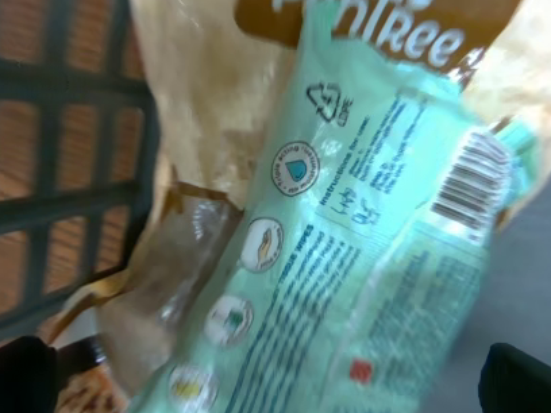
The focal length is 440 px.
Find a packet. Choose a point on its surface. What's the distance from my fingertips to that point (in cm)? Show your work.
Where the fingertips would meet: at (260, 363), depth: about 9.5 cm
Packet: at (334, 303), depth: about 11.5 cm
Ahead = object depth - fingertip depth = 11.5 - 9.5 = 2.0 cm
Right of the fingertips: about 1.9 cm
Down from the fingertips: about -0.9 cm
Distance = sqrt(ahead^2 + right^2 + down^2) = sqrt(2.0^2 + 1.9^2 + (-0.9)^2) = 2.9 cm
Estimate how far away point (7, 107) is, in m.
0.118
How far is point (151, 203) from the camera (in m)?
0.173
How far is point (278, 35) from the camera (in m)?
0.120
